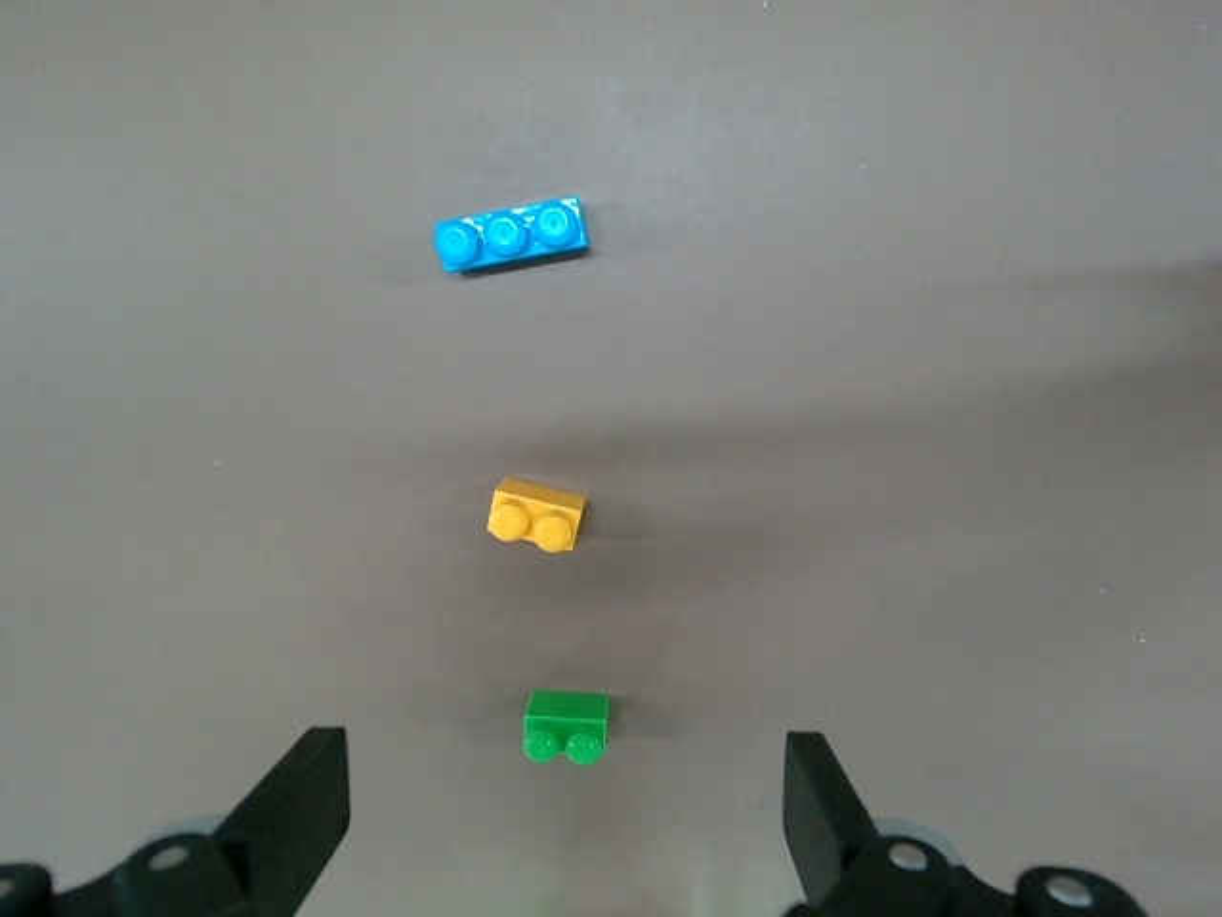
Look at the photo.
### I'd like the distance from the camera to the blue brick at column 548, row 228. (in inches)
18.0

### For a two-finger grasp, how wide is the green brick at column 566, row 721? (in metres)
0.045

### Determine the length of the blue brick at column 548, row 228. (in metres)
0.093

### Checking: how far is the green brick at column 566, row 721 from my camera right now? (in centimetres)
56.0

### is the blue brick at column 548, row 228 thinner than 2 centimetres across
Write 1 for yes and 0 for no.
0

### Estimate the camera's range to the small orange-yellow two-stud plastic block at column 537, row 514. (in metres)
0.513

